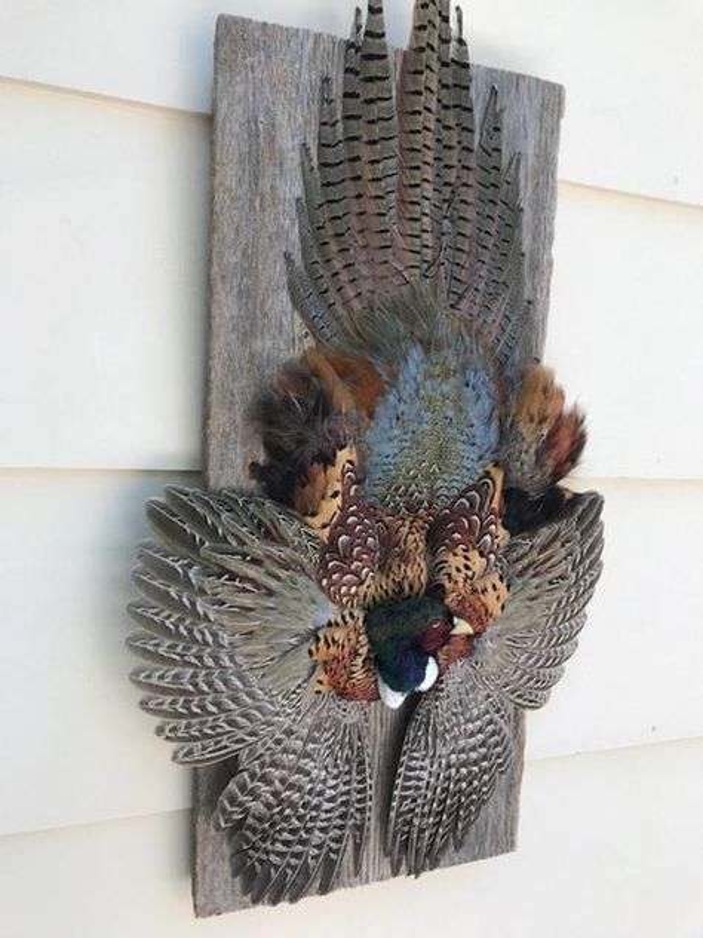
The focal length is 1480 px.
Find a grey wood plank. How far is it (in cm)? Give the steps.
Pixel: (267, 328)
Endpoints: (319, 39), (341, 885)
Apparent span = sqrt((341 - 319)^2 + (885 - 39)^2) = 846 px
Actual span ≈ 61.0 cm
Depth = focal length * actual span / apparent span = 1480 * 61.0 / 846 = 106.7 cm
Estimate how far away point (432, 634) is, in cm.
110.8
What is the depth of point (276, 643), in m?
1.065
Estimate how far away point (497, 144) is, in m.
1.153
